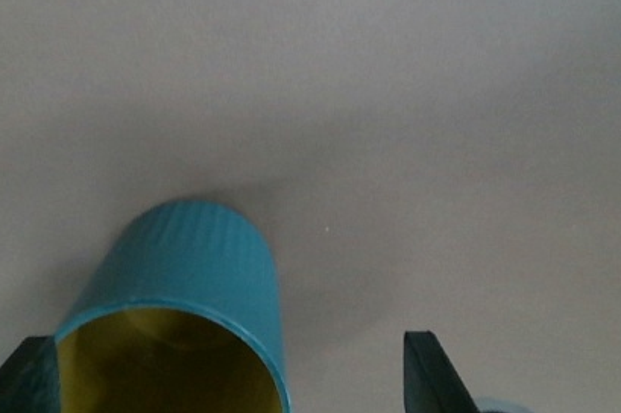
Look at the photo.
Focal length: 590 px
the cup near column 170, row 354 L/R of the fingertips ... Left.
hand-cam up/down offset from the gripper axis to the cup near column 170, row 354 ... 2 inches down.
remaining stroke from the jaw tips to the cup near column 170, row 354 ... 4 inches.
